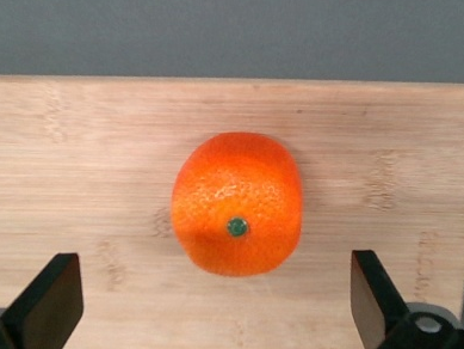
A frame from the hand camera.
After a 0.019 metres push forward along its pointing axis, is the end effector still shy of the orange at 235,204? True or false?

True

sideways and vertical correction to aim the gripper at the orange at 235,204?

Right by 0.005 metres, up by 0.014 metres

